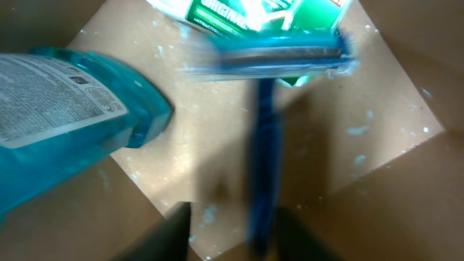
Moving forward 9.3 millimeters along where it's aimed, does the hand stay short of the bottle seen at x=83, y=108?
Yes.
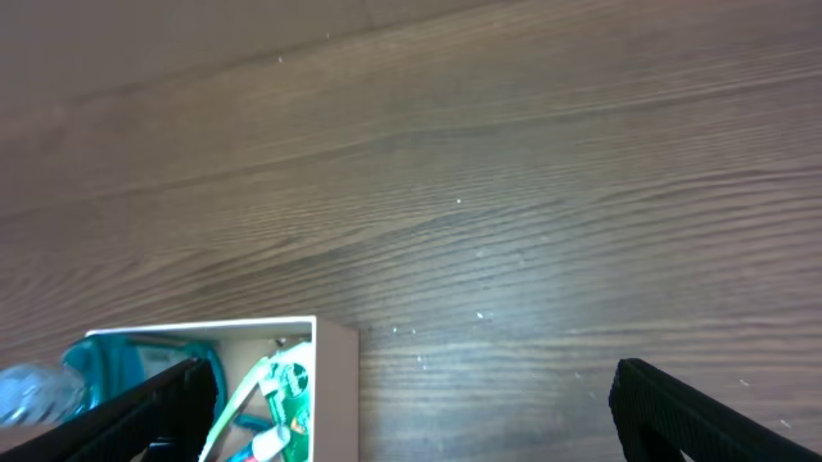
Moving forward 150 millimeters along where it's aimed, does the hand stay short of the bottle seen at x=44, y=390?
No.
